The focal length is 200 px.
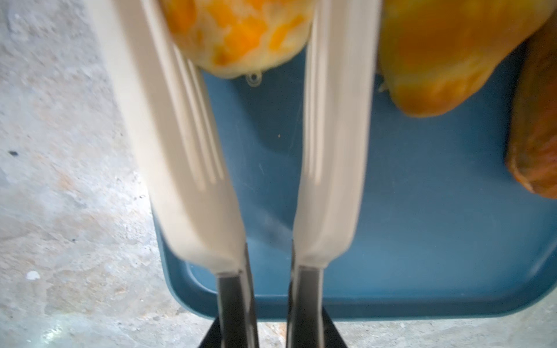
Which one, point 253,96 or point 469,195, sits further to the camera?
point 469,195

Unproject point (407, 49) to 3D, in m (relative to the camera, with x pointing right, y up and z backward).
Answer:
(0.047, 0.044, -0.067)

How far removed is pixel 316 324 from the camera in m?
0.06

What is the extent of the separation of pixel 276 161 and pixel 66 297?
0.17 metres

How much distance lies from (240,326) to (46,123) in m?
0.13

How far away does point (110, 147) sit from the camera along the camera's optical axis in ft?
0.33

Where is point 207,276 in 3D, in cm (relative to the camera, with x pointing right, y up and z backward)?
(-4.1, -5.6, -13.2)

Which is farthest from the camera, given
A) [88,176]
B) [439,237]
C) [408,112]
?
[439,237]

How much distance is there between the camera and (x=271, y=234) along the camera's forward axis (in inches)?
4.75

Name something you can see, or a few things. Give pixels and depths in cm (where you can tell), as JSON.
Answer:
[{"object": "yellow roll", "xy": [238, 32]}, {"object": "tray", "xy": [422, 211], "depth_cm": 12.0}]

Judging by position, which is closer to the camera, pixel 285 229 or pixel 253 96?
pixel 253 96

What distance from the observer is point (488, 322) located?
6.83 inches

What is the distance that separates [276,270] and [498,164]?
0.14 meters

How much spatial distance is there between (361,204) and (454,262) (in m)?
0.09

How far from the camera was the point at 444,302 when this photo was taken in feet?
0.49

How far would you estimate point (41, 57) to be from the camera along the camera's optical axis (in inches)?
3.40

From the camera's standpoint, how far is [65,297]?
0.14m

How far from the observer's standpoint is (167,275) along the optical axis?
11.7 cm
